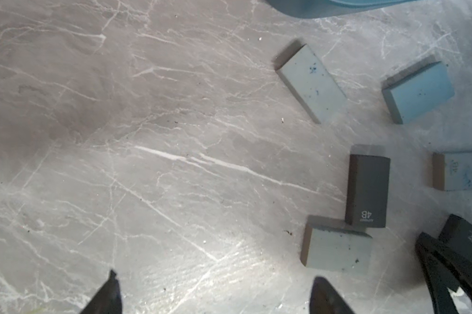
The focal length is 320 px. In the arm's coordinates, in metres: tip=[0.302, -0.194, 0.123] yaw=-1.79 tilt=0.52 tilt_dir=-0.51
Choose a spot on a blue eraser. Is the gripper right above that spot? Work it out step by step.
Blue eraser: at (423, 90)
Where the gripper would land: (191, 206)
Gap right in the image ~ 0.158 m
Gap up in the image ~ 0.070 m
Image right, in the arm's axes = (cos(yaw), sin(yaw)) = (cos(-1.79), sin(-1.79)) = (-0.217, -0.976)
Image up, in the arm's axes = (-sin(yaw), cos(yaw)) = (0.976, -0.217)
Move = gap right * image right + gap up * image up = 0.158 * (-0.217, -0.976) + 0.070 * (0.976, -0.217) = (0.034, -0.169) m
Goal = tip + move = (0.302, -0.194) + (0.034, -0.169) = (0.336, -0.363) m
Length of the move = sqrt(0.034**2 + (-0.169)**2) = 0.172 m
Lined up (within 0.02 m)? 0.172 >= 0.02, so no
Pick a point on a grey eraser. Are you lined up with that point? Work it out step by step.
Grey eraser: at (464, 170)
Where the gripper would land: (191, 206)
Gap right in the image ~ 0.190 m
Gap up in the image ~ 0.017 m
Image right, in the arm's axes = (cos(yaw), sin(yaw)) = (cos(-1.79), sin(-1.79)) = (-0.217, -0.976)
Image up, in the arm's axes = (-sin(yaw), cos(yaw)) = (0.976, -0.217)
Move = gap right * image right + gap up * image up = 0.190 * (-0.217, -0.976) + 0.017 * (0.976, -0.217) = (-0.025, -0.189) m
Goal = tip + move = (0.302, -0.194) + (-0.025, -0.189) = (0.277, -0.383) m
Length of the move = sqrt((-0.025)**2 + (-0.189)**2) = 0.191 m
Lined up (within 0.02 m)? 0.191 >= 0.02, so no
